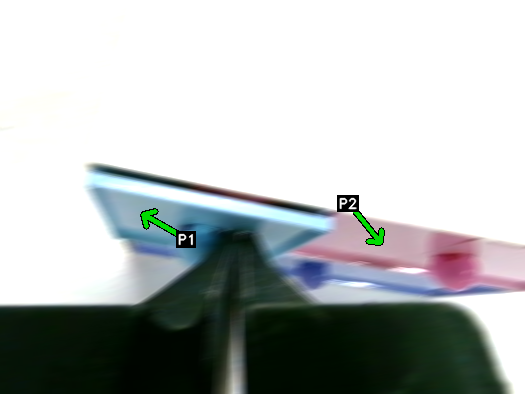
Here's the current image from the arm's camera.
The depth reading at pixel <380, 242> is 6.2 in.
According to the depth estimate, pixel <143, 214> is 5.3 in from the camera.
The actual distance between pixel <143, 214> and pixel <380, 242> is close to 3.7 in.
